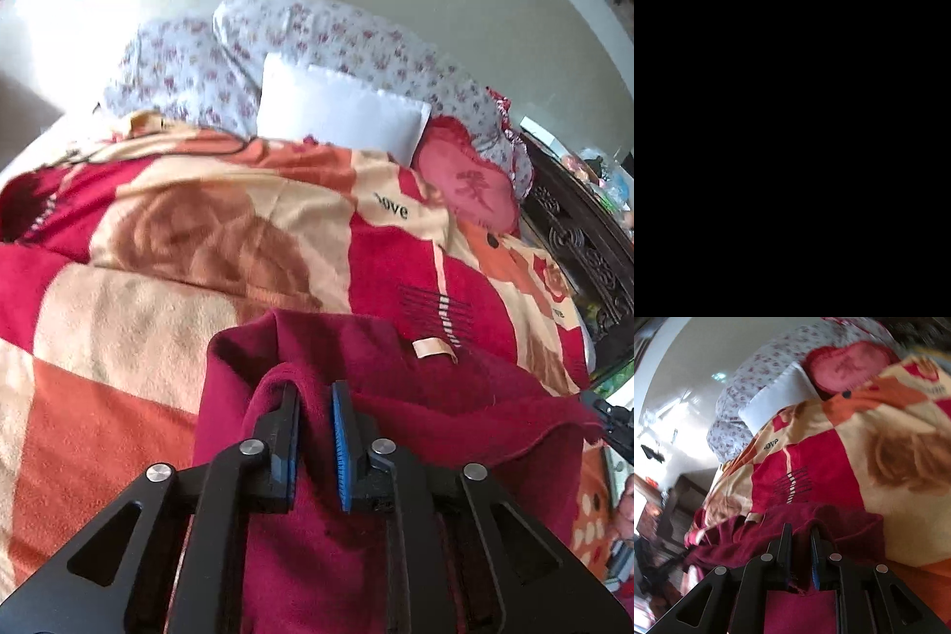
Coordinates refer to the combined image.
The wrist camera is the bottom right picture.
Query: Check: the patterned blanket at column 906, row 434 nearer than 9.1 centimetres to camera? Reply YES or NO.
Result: NO
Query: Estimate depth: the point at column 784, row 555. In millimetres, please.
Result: 76
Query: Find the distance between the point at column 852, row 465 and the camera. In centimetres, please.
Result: 22.6
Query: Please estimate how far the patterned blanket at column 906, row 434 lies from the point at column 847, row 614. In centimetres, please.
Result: 26.6
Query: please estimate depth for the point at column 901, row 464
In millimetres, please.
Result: 179
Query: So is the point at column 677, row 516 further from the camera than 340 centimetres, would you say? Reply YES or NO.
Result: NO
